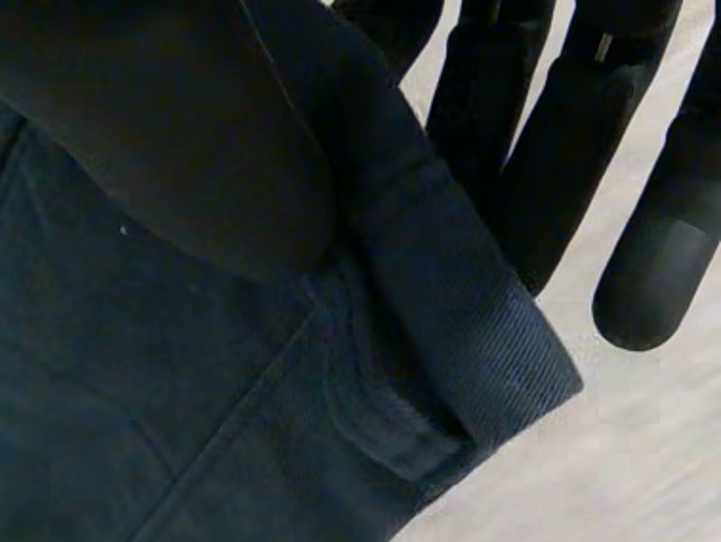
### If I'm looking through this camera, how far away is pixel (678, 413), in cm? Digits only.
51.0

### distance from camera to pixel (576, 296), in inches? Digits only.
21.4

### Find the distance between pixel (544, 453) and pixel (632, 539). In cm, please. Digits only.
8.3

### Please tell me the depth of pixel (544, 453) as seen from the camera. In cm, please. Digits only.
52.1

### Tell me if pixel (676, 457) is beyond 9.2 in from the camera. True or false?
true

